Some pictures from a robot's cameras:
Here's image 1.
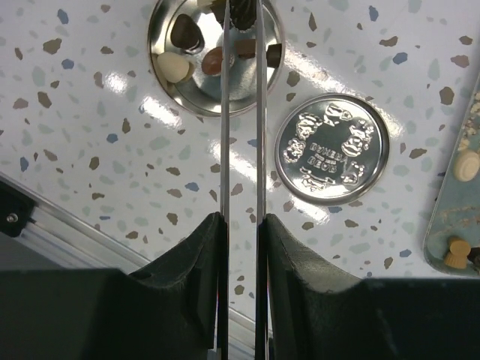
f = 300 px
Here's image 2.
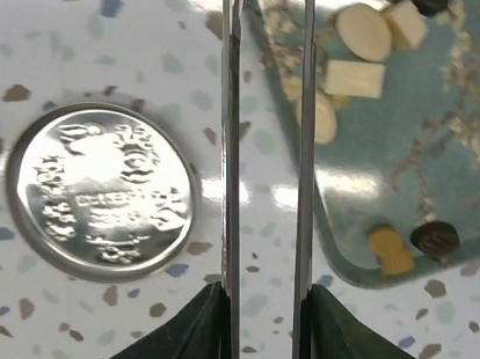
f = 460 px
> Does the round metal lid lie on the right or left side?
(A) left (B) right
A
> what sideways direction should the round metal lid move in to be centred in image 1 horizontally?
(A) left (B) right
A
